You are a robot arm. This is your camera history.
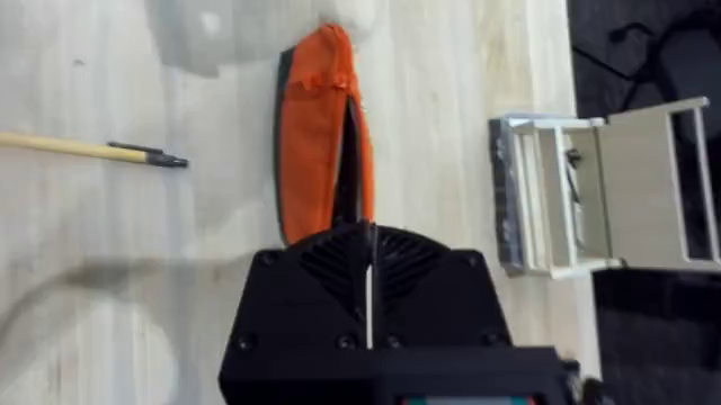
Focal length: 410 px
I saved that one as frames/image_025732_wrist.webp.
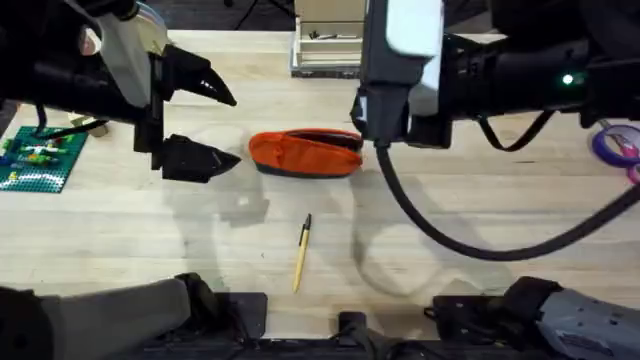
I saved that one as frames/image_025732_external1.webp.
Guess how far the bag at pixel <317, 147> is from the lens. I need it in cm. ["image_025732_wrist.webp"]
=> 36.3
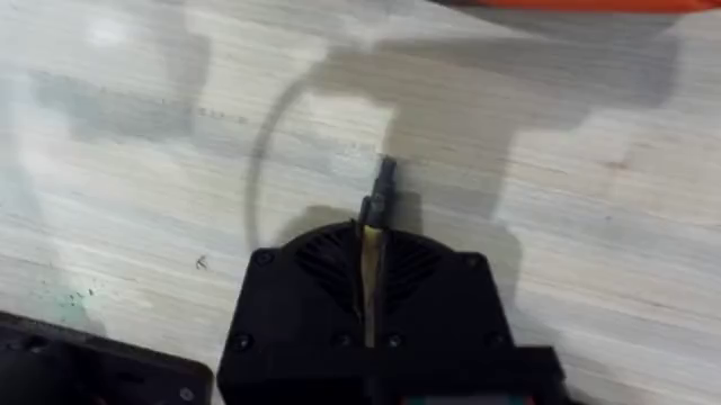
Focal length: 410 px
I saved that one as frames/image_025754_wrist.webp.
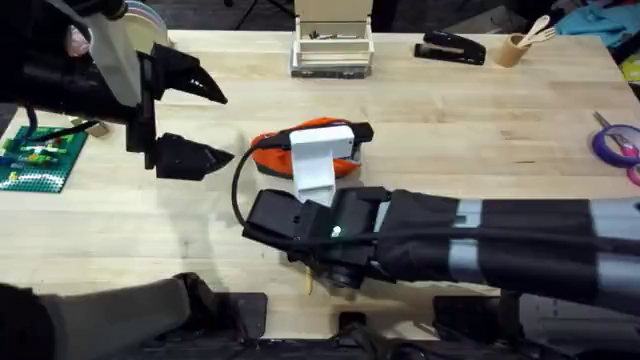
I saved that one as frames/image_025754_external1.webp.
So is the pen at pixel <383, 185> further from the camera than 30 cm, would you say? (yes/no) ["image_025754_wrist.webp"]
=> no
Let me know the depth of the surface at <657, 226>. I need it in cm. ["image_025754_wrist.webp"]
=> 20.0
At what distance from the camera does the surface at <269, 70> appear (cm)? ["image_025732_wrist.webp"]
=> 42.6
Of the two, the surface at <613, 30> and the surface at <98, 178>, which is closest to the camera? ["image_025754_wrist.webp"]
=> surface at <613, 30>
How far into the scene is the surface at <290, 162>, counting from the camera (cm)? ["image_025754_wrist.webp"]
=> 21.0
